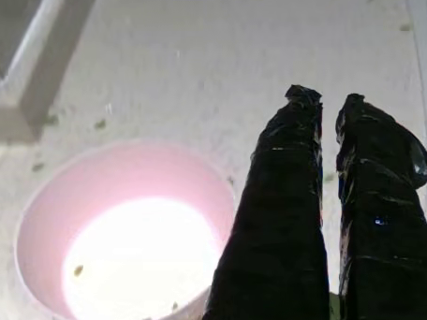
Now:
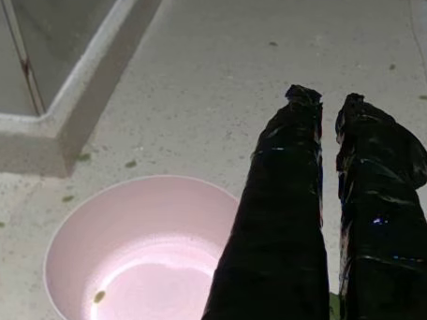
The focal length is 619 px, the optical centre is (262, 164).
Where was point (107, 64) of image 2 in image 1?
[66, 16]
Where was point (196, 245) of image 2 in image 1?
[176, 211]
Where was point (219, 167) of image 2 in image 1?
[193, 120]
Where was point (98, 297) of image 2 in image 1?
[77, 271]
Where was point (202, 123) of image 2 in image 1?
[173, 74]
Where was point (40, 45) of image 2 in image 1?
out of view
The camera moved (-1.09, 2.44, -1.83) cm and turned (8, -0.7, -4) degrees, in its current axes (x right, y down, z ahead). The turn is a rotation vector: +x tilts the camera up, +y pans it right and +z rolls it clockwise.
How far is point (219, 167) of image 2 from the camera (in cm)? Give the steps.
Match in image 1: (193, 120)
Lens distortion: small
With the camera's turn undone = (193, 120) rotated by (-8, 0.7, 4) degrees = (201, 202)
Disparity in y = 202 - 167 = 35 px
Pixels from centre = 202 - 164 = 38 px
Depth = (focal length * move down - pixels from centre * move ahead) / disparity = (619 * 2.44 - 38 * (-1.83)) / 35 = (1510.36 - (-69.54)) / 35 = 1579.9 / 35 = 45.1 cm
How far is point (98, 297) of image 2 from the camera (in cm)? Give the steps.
Match in image 1: (77, 271)
Lens distortion: small
With the camera's turn undone = (77, 271) rotated by (-8, 0.7, 4) degrees = (69, 349)
Disparity in y = 349 - 297 = 52 px
Pixels from centre = 349 - 164 = 185 px
Depth = (focal length * move down - pixels from centre * move ahead) / disparity = (619 * 2.44 - 185 * (-1.83)) / 52 = (1510.36 - (-338.55)) / 52 = 1848.91 / 52 = 35.6 cm
